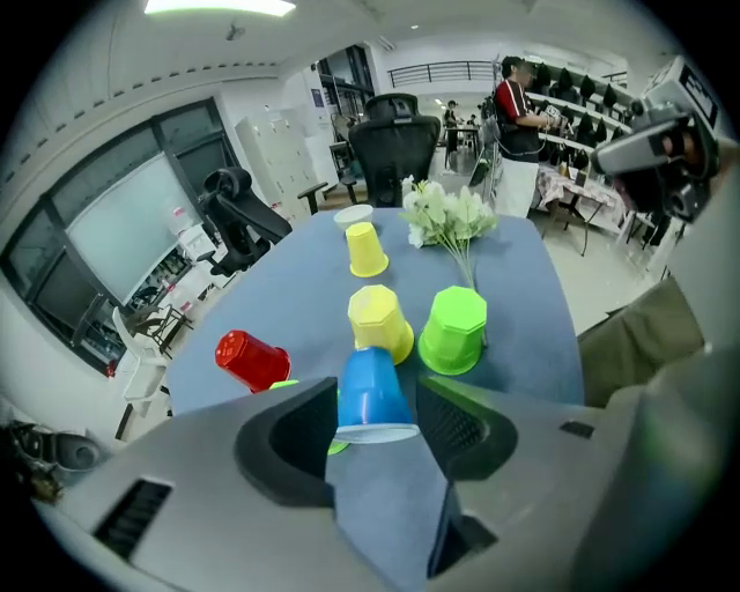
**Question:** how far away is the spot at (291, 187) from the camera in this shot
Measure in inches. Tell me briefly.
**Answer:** The camera is 92.6 inches from the spot at (291, 187).

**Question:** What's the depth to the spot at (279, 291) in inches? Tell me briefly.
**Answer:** 13.2 inches from the camera.

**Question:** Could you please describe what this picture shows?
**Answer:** A fisheye view from a gripper shows colourful cups, a bowl and a bunch of flowers on a table, with office chairs and people in the room behind.

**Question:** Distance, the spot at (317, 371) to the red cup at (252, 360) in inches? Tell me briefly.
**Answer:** It's about 3.2 inches.

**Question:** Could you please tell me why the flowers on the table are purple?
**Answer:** They're actually white, not purple.

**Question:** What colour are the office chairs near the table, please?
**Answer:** The office chairs are black.

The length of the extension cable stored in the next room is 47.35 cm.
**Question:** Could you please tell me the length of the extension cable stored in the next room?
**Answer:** It is 47.35 cm.

